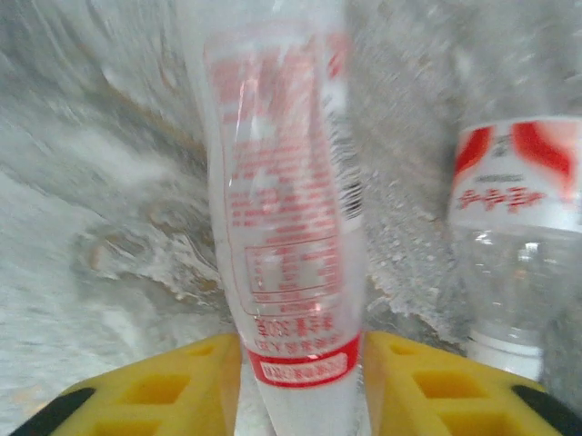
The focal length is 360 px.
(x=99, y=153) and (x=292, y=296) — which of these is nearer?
(x=292, y=296)

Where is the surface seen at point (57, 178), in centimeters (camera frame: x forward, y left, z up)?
(13.1, 8.8, 1.5)

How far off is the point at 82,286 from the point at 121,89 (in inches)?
3.06

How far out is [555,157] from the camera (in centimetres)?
15.0

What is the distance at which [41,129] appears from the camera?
0.129 metres

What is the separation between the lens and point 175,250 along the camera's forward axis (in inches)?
5.76

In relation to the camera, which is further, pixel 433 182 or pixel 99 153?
pixel 433 182

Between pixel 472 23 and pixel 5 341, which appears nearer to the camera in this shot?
pixel 5 341

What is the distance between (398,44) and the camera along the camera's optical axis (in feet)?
0.627

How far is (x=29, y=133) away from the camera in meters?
0.128

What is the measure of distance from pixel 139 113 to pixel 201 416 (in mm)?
120

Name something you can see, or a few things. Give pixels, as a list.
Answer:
- clear plastic bottle (287,208)

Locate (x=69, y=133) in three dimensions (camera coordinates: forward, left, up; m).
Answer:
(0.133, 0.085, 0.032)

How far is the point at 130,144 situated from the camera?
14.1cm

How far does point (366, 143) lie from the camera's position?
0.182 m

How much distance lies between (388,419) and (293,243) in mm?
44

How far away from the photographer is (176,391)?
7.1 centimetres

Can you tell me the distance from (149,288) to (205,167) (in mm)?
54
